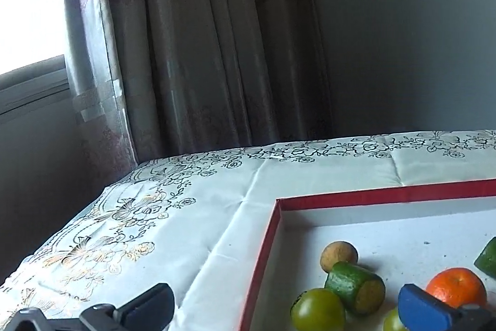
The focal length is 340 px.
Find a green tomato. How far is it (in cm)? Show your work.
Position in the image: (317, 311)
Endpoints: (294, 326), (341, 303)
Size in pixels = √((341 − 294)² + (326 − 303)²) = 52 px
Physical size ≈ 3.4 cm
Distance from the camera = focal length × physical size / size in pixels = 340 × 3.4 / 52 = 22.2 cm
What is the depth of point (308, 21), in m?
1.16
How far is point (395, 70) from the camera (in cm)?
110.5
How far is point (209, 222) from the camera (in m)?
0.40
